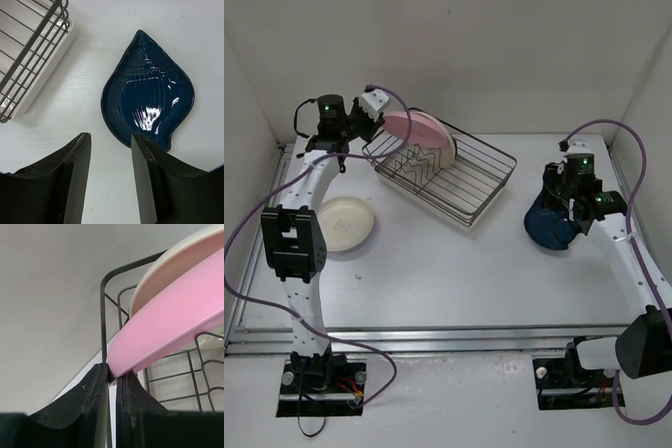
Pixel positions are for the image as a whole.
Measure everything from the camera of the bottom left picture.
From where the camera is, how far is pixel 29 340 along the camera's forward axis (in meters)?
0.350

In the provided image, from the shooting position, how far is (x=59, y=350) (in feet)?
1.281

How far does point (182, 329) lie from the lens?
91 millimetres

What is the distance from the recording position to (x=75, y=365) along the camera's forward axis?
1.415ft

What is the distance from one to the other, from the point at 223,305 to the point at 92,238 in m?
0.272

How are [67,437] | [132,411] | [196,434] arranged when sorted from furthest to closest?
1. [132,411]
2. [67,437]
3. [196,434]

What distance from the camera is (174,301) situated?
9.7 cm

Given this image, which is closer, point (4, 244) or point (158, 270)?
point (158, 270)

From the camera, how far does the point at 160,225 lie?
1.248ft

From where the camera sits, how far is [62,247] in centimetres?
30.4

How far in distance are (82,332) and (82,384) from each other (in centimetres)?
29.4

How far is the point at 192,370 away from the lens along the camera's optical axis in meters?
0.348

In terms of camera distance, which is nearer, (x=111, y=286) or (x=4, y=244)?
(x=4, y=244)

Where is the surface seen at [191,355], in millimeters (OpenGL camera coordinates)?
(119, -29, -362)

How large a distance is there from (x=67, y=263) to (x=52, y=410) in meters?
0.269

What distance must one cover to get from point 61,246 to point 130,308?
135 millimetres

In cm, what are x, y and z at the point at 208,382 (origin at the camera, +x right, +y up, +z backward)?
(13.5, -6.5, -33.5)

